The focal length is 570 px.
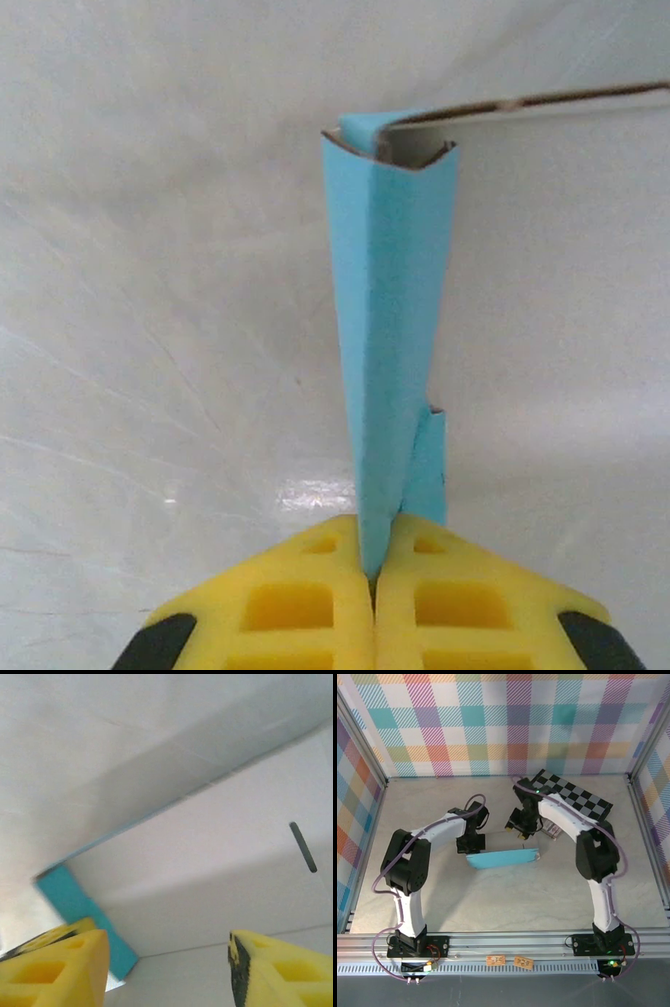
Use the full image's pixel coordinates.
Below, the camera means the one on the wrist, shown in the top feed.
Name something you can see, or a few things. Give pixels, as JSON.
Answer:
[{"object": "paper box", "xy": [386, 321]}]

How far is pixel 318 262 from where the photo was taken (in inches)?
4.65

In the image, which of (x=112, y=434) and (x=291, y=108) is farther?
(x=112, y=434)

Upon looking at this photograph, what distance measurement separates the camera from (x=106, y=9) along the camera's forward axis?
10.7cm

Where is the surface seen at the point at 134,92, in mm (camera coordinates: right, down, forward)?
(-38, -46, 110)

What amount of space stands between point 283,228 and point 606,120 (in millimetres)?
67

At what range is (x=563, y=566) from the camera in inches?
5.34

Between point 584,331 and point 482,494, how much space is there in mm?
43

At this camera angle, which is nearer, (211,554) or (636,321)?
(636,321)

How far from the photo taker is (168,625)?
0.206 feet

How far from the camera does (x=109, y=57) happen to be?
109 millimetres

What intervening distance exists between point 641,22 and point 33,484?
16.1 centimetres

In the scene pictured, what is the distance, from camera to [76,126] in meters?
0.113

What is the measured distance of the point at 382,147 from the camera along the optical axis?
0.111 metres

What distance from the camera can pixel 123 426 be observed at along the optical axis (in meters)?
0.130

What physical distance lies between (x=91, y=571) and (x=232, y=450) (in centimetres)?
4.9

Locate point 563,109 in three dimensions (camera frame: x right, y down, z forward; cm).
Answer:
(4.4, -4.3, 10.7)
